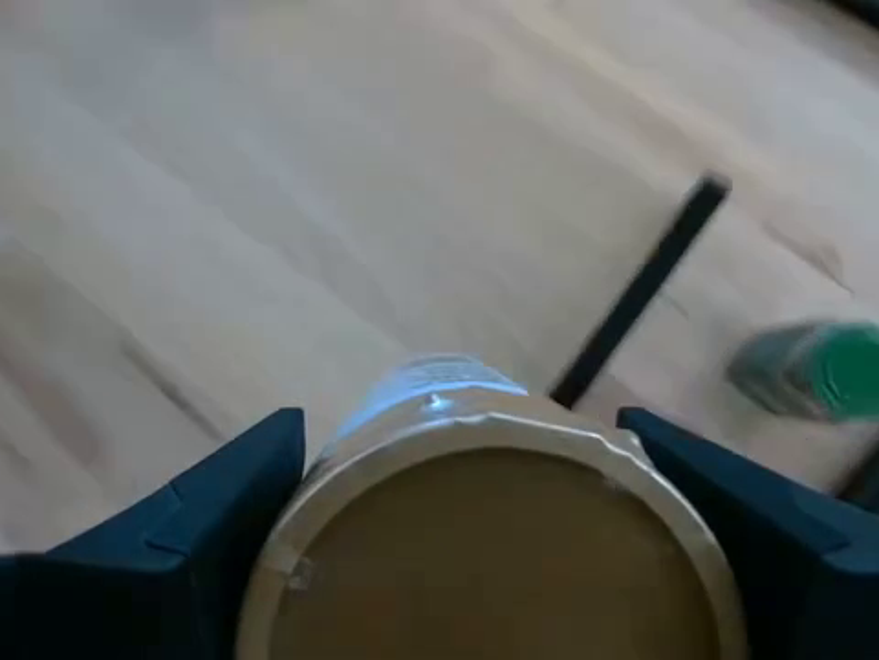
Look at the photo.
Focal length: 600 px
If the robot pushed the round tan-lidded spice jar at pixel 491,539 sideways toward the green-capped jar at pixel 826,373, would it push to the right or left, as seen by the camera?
Right

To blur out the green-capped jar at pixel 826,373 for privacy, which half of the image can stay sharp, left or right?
Left

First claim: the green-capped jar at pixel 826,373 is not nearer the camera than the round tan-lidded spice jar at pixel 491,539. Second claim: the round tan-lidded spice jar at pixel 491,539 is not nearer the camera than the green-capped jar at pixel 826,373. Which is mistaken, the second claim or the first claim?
The second claim

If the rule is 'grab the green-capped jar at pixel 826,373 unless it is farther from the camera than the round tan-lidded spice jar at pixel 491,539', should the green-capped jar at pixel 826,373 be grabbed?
No

